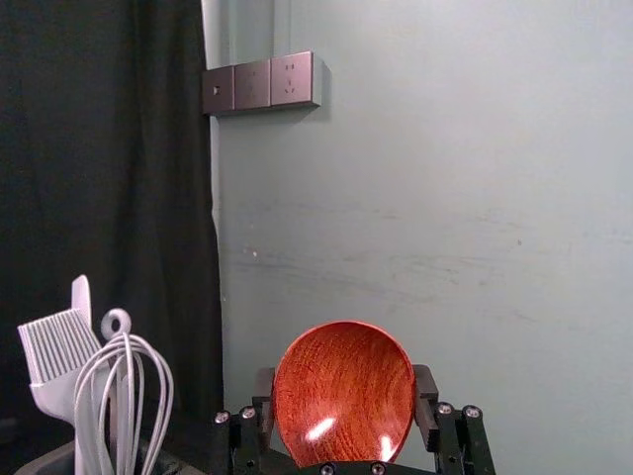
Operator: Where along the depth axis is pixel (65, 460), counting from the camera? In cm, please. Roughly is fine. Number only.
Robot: 22
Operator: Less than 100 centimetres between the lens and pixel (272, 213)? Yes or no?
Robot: Yes.
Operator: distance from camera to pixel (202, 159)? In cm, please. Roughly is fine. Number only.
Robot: 82
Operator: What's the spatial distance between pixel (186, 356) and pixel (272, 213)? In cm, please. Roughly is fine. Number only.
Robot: 37
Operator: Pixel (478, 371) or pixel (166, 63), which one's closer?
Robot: pixel (478, 371)
